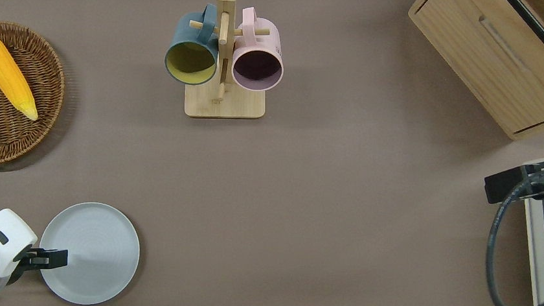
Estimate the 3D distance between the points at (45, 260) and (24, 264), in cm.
3.1
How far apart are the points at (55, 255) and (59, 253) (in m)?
0.015
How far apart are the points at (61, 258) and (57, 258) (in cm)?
2.3
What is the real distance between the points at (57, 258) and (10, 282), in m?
0.079
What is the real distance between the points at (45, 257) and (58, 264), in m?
0.033
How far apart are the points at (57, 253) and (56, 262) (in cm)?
1.4
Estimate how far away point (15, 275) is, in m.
0.675
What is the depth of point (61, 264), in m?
0.748
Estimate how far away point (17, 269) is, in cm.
67.2
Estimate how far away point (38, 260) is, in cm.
71.4
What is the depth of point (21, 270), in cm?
68.8
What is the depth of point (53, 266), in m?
0.722
